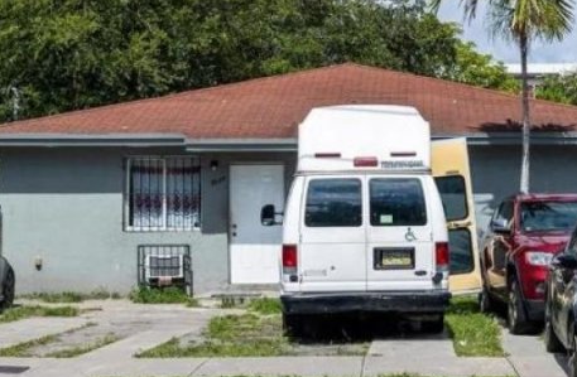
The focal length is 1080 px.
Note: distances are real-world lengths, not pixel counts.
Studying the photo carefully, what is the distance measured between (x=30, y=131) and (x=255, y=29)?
13565mm

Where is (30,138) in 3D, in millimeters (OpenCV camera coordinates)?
(-4503, -883, 19232)

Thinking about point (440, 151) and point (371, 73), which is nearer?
point (440, 151)

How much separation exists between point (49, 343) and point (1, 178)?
7.02m

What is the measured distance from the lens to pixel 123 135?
1898 cm

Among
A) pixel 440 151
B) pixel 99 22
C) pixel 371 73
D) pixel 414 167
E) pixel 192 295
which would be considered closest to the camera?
pixel 414 167

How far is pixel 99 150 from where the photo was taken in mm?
19701

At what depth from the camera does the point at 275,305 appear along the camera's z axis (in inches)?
689

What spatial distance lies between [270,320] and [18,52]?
1497 cm

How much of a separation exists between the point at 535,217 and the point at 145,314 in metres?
6.51

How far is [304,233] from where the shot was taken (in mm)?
12587

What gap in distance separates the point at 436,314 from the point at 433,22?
2702 cm

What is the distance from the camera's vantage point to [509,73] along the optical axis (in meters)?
59.6

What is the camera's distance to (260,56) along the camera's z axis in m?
33.7

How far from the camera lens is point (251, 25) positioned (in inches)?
1251

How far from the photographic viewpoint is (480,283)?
1560 cm

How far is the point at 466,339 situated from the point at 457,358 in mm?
1598

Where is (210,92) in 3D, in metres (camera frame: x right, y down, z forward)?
(-1.62, -2.00, 22.61)

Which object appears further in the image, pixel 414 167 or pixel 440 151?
pixel 440 151

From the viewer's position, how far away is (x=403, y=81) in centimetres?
2294

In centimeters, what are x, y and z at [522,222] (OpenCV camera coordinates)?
(307, 45, 1398)

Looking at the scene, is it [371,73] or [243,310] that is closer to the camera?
[243,310]

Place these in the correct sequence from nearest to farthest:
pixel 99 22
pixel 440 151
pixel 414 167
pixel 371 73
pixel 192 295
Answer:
pixel 414 167 < pixel 440 151 < pixel 192 295 < pixel 371 73 < pixel 99 22
